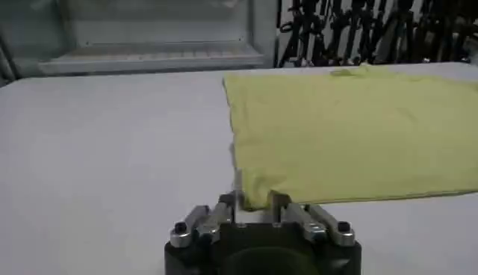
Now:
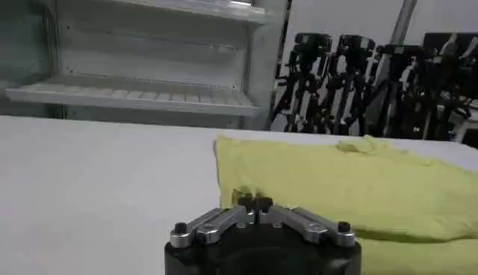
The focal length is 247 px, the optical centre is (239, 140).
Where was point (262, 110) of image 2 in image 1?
[267, 58]
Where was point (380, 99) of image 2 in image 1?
[390, 34]
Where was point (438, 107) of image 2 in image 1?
[453, 35]
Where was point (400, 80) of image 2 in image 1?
[410, 10]
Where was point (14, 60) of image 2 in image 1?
[38, 36]
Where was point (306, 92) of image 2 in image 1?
[311, 34]
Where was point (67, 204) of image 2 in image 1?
[117, 123]
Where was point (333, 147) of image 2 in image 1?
[328, 74]
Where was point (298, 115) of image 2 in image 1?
[304, 59]
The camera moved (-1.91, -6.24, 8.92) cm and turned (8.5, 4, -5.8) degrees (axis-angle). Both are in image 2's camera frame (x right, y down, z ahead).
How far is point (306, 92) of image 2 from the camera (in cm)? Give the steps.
Same point in image 1: (311, 34)
Lens distortion: small
Without the rotation = (311, 34) rotated by (-8.5, -4, 5.8) degrees = (298, 83)
Parallax in y = 83 - 92 = -9 px, too small to triangulate
Depth ~ 113.0 cm
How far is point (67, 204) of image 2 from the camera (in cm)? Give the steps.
Same point in image 1: (117, 123)
Lens distortion: small
Without the rotation = (117, 123) rotated by (-8.5, -4, 5.8) degrees = (96, 146)
Parallax in y = 146 - 204 = -58 px
Pixels from centre = 146 - 140 = 6 px
Depth = (focal length * move down - pixels from centre * move ahead) / parallax = (247 * (-6.24) - 6 * 8.92) / (-58) = (-1541.28 - 53.52) / (-58) = -1594.8 / (-58) = 27.5 cm
